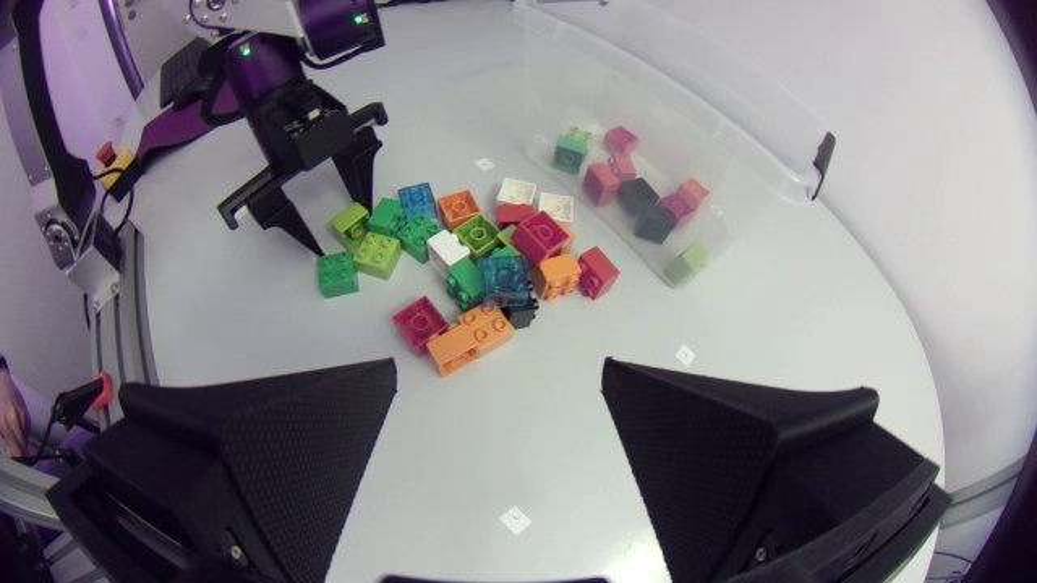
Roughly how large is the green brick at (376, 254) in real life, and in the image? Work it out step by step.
Real size ~ 3.4 cm
Opposite edges: (370, 274), (383, 236)
Apparent size = sqrt((383 - 370)**2 + (274 - 236)**2) = 40 px
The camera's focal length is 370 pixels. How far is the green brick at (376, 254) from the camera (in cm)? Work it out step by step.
Depth = focal length * real size / apparent size = 370 * 3.4 / 40 = 31.4 cm
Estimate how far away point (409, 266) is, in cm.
31.6
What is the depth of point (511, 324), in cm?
27.1
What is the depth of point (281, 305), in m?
0.284
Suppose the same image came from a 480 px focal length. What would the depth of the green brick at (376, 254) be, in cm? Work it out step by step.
Depth = focal length * real size / apparent size = 480 * 3.4 / 40 = 40.8 cm
